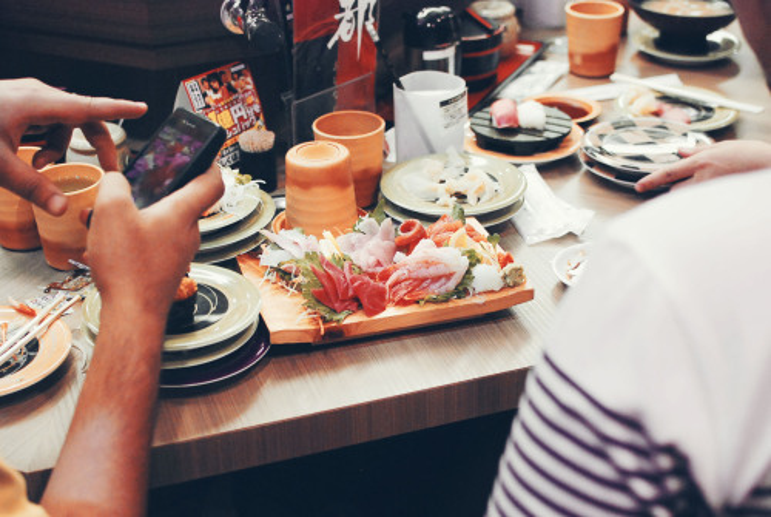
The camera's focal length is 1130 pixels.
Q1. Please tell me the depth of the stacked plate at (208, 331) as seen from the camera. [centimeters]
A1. 94.3 centimeters.

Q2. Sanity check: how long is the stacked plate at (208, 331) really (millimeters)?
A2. 147 millimeters.

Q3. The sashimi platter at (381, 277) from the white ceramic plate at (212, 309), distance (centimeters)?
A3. 15.5 centimeters.

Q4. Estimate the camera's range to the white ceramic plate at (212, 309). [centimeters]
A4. 97.2 centimeters.

